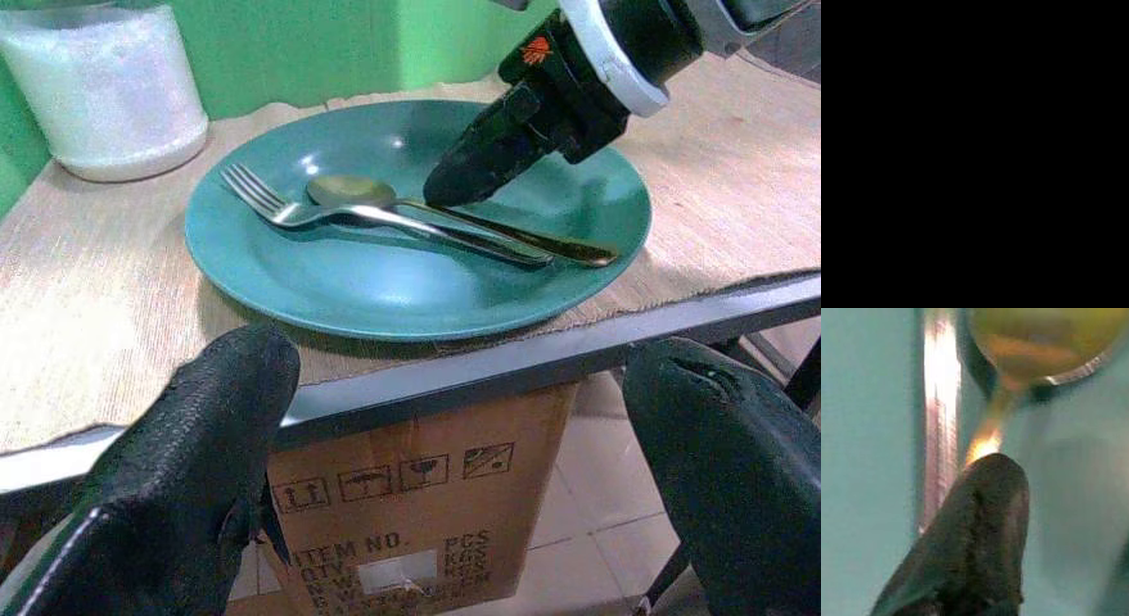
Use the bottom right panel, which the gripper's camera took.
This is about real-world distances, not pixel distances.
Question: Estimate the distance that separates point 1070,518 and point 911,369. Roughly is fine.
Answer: around 48mm

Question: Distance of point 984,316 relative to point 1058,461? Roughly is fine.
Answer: around 35mm

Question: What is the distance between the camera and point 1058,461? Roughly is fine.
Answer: around 114mm

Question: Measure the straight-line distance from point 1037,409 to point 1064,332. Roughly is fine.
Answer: around 18mm

